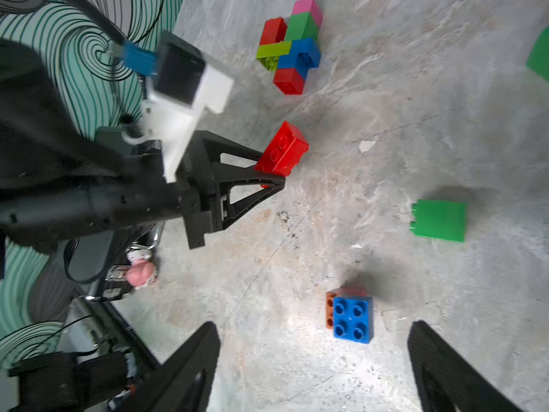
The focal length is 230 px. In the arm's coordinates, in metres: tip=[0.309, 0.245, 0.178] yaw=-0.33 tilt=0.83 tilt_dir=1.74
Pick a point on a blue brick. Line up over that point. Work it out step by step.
Blue brick: pixel (351, 312)
Where the gripper would land: (387, 292)
Offset right in the picture ≈ -0.020 m
Offset up in the picture ≈ -0.011 m
Picture right, in the arm's axes = (cos(yaw), sin(yaw)) = (cos(-0.33), sin(-0.33)) = (0.946, -0.324)
Picture up, in the arm's axes = (-sin(yaw), cos(yaw)) = (0.324, 0.946)
Move = offset right * picture right + offset up * picture up = -0.020 * (0.946, -0.324) + (-0.011) * (0.324, 0.946) = (-0.022, -0.004) m
Goal = tip + move = (0.309, 0.245) + (-0.022, -0.004) = (0.287, 0.241) m
Length of the move = sqrt((-0.022)^2 + (-0.004)^2) = 0.022 m
Lined up already (within 0.02 m)? 0.022 >= 0.02, so no
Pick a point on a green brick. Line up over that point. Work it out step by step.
Green brick: pixel (439, 215)
Where the gripper would land: (387, 292)
Offset right in the picture ≈ 0.056 m
Offset up in the picture ≈ 0.066 m
Picture right, in the arm's axes = (cos(yaw), sin(yaw)) = (cos(-0.33), sin(-0.33)) = (0.946, -0.324)
Picture up, in the arm's axes = (-sin(yaw), cos(yaw)) = (0.324, 0.946)
Move = offset right * picture right + offset up * picture up = 0.056 * (0.946, -0.324) + 0.066 * (0.324, 0.946) = (0.074, 0.044) m
Goal = tip + move = (0.309, 0.245) + (0.074, 0.044) = (0.383, 0.289) m
Length of the move = sqrt(0.074^2 + 0.044^2) = 0.086 m
Lined up already (within 0.02 m)? 0.086 >= 0.02, so no
